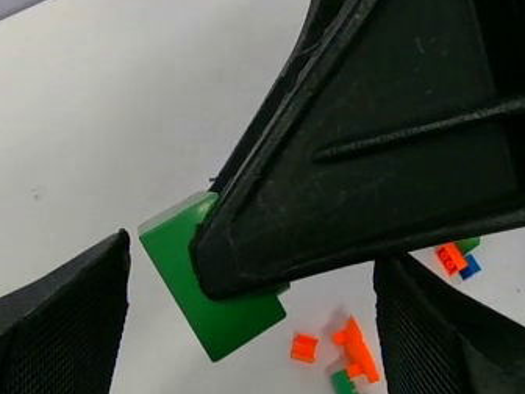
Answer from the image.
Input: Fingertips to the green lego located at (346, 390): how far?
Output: 296 millimetres
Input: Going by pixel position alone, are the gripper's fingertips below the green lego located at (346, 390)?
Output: no
